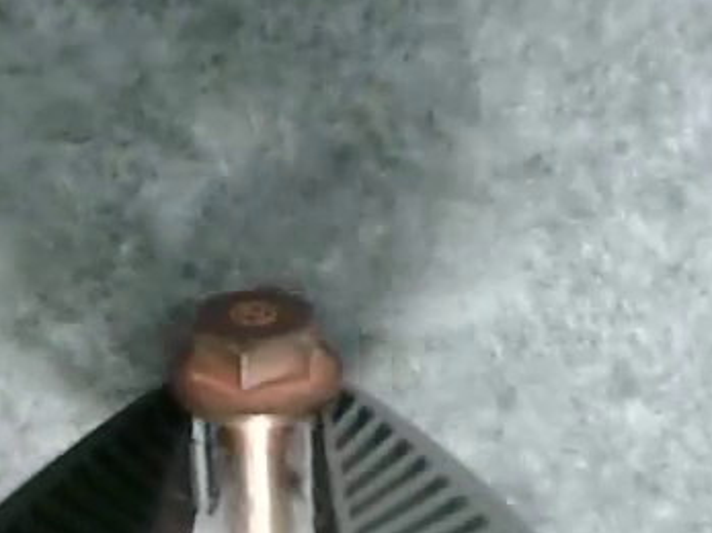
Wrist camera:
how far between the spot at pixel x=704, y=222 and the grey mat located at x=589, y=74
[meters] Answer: Approx. 0.029 m
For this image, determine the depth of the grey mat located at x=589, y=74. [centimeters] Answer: Approx. 12.1 cm
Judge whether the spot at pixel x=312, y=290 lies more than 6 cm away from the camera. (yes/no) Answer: Yes
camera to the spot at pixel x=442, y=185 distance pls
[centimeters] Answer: Approx. 11.9 cm
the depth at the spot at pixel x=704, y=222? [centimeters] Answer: Approx. 13.4 cm
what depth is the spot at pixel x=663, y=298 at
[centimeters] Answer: Approx. 13.6 cm
